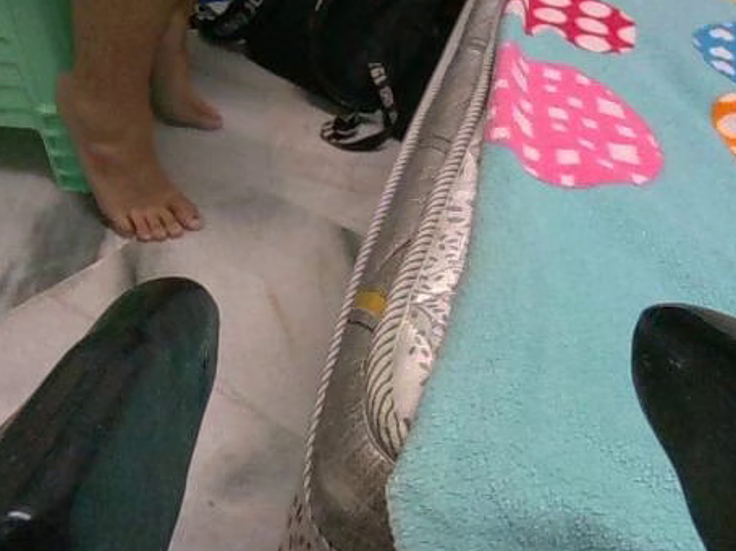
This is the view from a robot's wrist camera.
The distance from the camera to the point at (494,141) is 14.0 in.
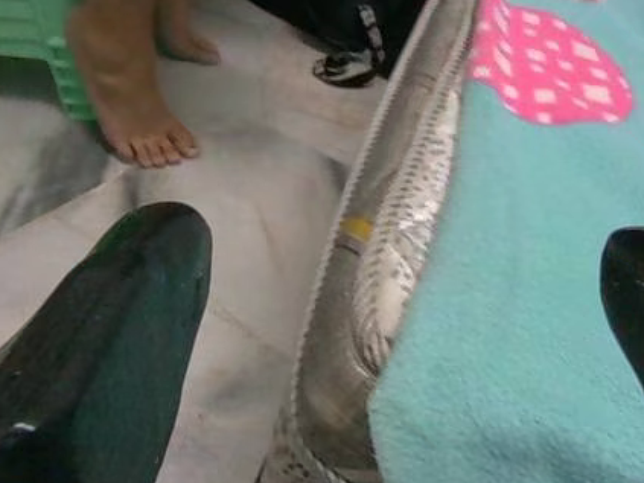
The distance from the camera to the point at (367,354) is 9.4 in.
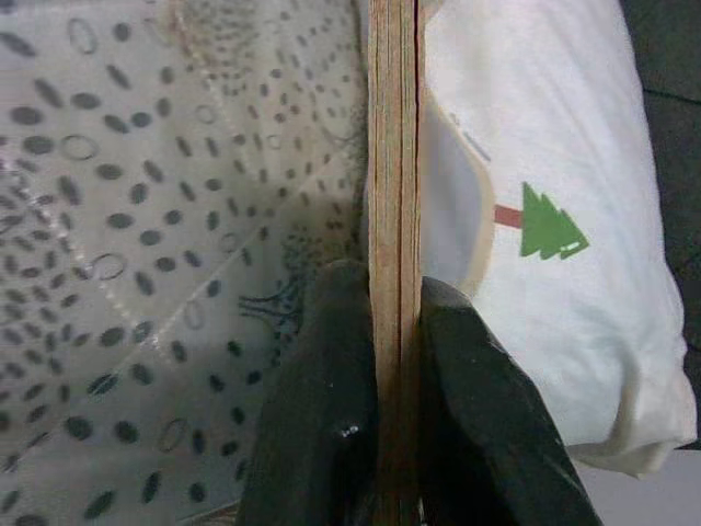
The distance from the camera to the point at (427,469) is 2.7 in.
